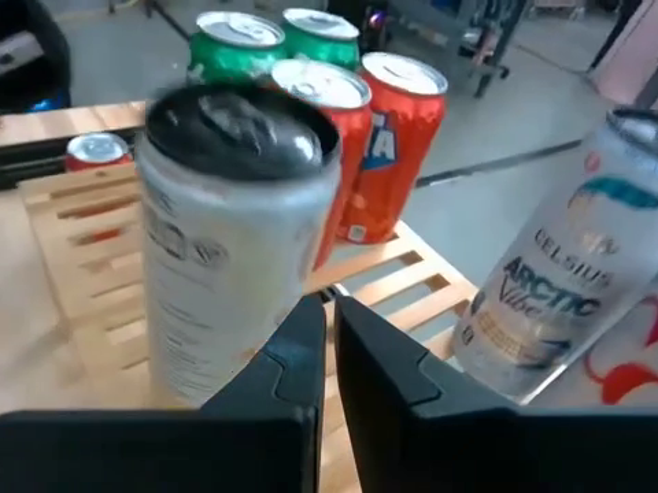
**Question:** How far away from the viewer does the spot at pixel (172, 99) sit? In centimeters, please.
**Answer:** 12 cm

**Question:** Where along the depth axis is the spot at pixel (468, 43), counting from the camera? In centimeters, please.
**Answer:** 328 cm

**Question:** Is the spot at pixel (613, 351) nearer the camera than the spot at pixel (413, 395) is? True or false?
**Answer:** False

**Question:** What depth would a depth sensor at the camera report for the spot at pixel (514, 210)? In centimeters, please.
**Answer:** 238 cm

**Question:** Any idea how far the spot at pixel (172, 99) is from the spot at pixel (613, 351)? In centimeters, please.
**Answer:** 19 cm

